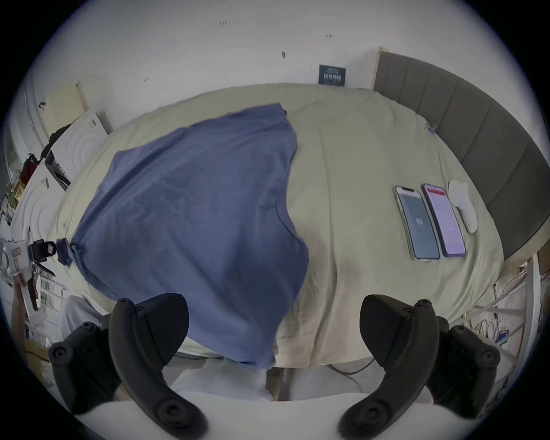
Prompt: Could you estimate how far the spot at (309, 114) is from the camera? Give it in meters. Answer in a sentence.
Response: Looking through the camera, the spot at (309, 114) is about 0.399 m away.

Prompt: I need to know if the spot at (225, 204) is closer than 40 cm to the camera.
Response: yes

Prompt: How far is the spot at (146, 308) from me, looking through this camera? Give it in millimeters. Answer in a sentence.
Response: The camera is separated from the spot at (146, 308) by 59 mm.

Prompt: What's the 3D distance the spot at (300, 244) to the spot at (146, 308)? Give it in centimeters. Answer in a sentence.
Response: Between the spot at (300, 244) and the spot at (146, 308), the distance is 17.7 cm.

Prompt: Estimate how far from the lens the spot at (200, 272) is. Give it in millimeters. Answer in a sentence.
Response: In camera coordinates, the spot at (200, 272) has a depth of 186 mm.

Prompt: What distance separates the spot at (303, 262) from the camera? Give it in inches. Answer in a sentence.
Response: The depth of the spot at (303, 262) is 7.6 in.

